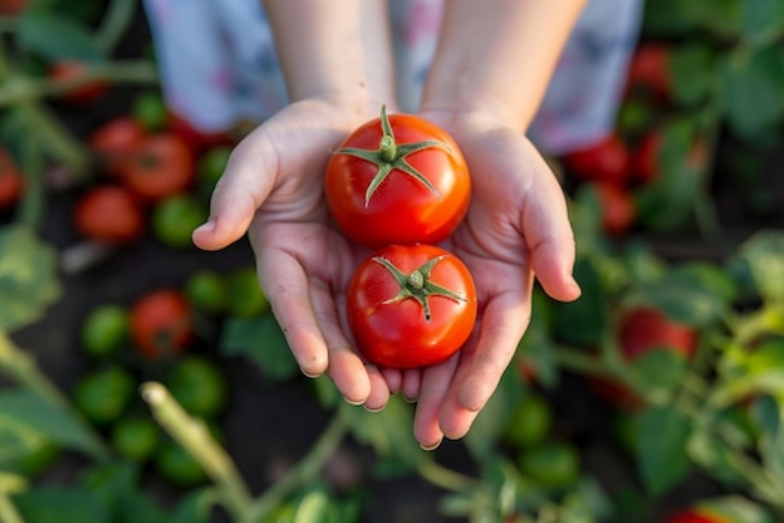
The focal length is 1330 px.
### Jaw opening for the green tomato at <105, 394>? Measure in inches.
I'd put it at 1.7 inches.

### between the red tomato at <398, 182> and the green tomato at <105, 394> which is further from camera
That's the green tomato.

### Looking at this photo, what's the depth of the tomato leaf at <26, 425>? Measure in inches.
The camera is 32.7 inches from the tomato leaf at <26, 425>.

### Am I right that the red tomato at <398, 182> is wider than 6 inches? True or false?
false

